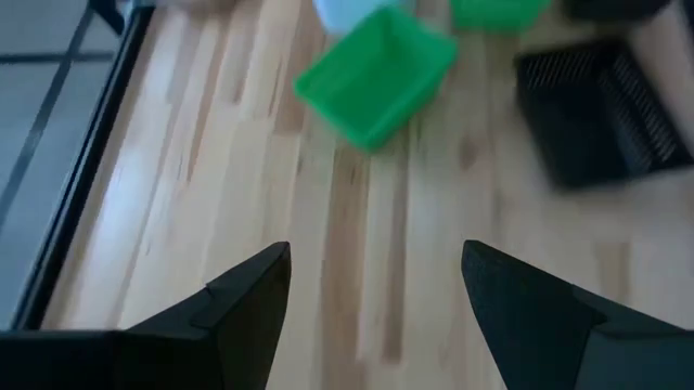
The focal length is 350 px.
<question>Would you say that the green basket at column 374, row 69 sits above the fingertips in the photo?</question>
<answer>yes</answer>
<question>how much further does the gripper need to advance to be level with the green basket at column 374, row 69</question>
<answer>approx. 38.4 cm</answer>
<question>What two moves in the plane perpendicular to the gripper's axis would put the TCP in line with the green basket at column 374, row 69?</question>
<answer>right: 2.1 cm and up: 5.7 cm</answer>
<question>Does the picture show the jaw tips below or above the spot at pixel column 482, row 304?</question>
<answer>above</answer>
